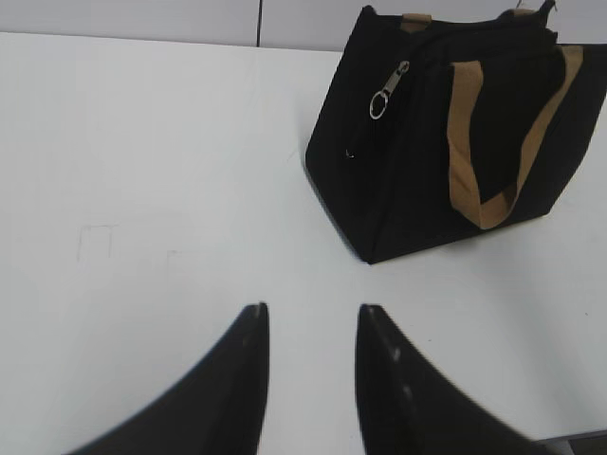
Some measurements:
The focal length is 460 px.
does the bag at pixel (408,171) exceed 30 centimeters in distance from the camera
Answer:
Yes
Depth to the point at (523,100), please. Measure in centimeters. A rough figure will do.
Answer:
35
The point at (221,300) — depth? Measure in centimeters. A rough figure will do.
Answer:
40
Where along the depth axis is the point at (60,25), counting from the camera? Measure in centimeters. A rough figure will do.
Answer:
63
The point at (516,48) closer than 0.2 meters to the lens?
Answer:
No
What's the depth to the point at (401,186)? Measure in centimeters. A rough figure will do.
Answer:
37
